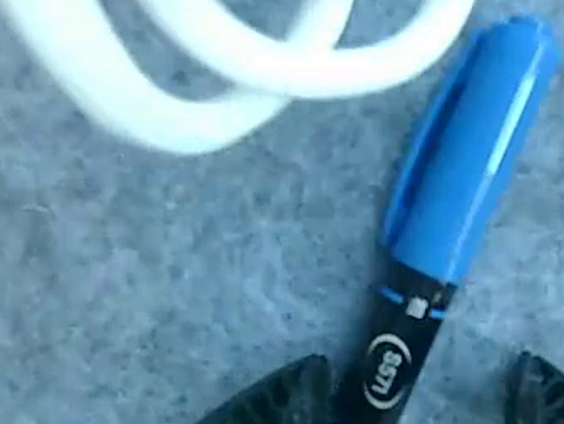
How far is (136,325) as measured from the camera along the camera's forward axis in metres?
0.129

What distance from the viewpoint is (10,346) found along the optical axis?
0.133 meters

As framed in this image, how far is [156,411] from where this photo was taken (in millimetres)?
129

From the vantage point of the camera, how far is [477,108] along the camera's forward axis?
0.359 feet

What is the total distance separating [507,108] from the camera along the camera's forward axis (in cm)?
10.8

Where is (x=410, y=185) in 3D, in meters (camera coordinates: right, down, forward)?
(0.020, -0.004, 0.114)

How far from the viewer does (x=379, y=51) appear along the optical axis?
116 millimetres

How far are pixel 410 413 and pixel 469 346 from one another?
0.048 ft

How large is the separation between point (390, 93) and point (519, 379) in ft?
0.162

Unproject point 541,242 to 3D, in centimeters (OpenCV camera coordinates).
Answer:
(4.1, 0.5, 11.7)

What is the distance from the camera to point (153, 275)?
12.8 cm

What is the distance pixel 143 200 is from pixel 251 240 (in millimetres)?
19

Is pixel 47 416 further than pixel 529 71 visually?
Yes

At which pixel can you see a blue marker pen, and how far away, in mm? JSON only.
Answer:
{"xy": [461, 158], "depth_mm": 110}

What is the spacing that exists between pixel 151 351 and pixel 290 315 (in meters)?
0.024

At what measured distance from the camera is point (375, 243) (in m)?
0.122
